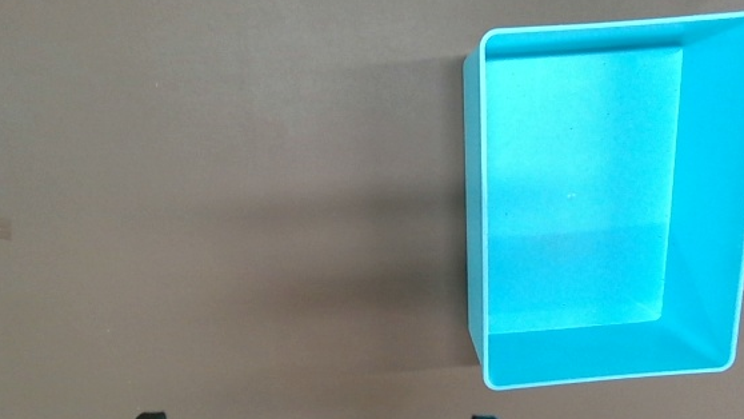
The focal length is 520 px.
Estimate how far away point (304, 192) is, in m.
0.534
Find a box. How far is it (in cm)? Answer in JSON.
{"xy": [614, 132], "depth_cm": 52.5}
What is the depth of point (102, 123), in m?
0.512
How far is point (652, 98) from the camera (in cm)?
51.7
